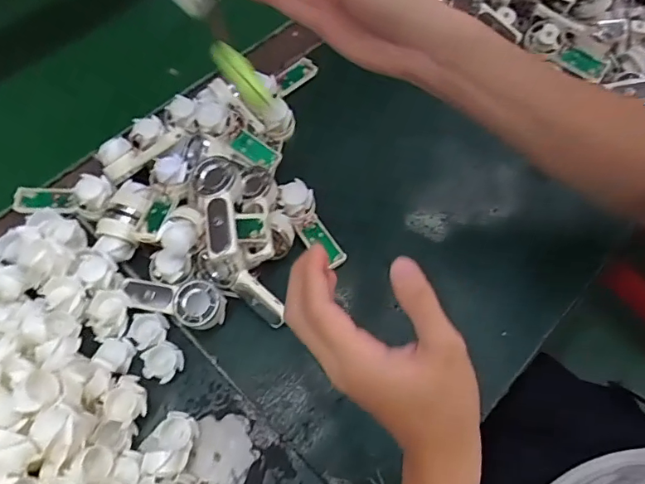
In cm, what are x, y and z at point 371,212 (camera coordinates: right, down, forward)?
(5.3, -3.2, 54.2)

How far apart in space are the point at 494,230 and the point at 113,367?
389 mm

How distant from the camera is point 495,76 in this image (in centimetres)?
35.6

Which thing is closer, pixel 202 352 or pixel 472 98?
pixel 472 98

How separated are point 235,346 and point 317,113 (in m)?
0.290

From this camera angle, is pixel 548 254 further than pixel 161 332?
Yes

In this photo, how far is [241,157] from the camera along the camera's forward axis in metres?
0.480

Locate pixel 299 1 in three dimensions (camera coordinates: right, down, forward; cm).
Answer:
(-1.6, -16.8, 34.9)

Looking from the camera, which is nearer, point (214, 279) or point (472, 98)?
point (472, 98)

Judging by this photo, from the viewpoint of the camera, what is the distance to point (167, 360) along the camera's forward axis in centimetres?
41.6

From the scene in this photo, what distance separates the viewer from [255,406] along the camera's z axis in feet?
1.369

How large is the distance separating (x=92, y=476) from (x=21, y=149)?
451mm

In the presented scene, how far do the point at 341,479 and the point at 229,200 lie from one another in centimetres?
23.9

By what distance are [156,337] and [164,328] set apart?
0.010 m

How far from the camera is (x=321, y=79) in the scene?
0.569 metres

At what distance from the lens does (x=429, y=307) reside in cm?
29.2

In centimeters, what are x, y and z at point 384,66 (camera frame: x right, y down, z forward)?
(4.4, -12.4, 35.5)

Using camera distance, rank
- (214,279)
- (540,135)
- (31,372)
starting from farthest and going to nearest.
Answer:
(214,279), (540,135), (31,372)

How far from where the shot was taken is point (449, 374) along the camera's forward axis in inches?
11.19

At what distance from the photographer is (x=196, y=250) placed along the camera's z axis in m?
0.429

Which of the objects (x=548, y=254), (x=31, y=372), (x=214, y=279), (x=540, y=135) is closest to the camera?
(x=31, y=372)

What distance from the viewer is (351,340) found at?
0.285m

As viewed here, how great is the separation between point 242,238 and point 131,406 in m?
0.157
